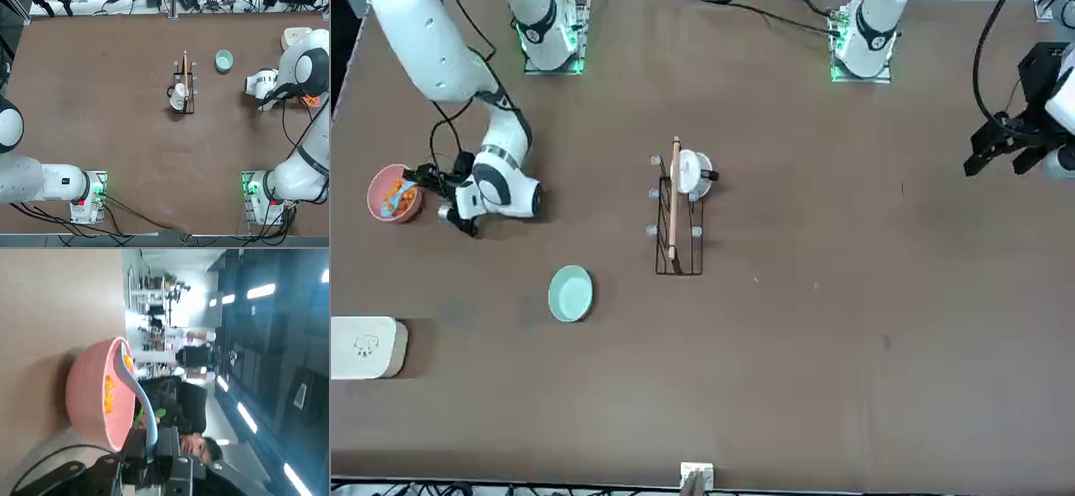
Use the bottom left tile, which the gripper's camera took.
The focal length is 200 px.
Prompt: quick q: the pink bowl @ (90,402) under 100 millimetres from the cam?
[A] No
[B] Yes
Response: [A] No

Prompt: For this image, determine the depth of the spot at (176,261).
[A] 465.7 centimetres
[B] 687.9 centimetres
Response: [B] 687.9 centimetres

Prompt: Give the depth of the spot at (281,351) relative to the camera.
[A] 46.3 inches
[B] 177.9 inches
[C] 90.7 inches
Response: [B] 177.9 inches

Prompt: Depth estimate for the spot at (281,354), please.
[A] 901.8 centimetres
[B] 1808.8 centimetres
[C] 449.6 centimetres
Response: [C] 449.6 centimetres

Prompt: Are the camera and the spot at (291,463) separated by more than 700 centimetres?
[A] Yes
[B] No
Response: [B] No

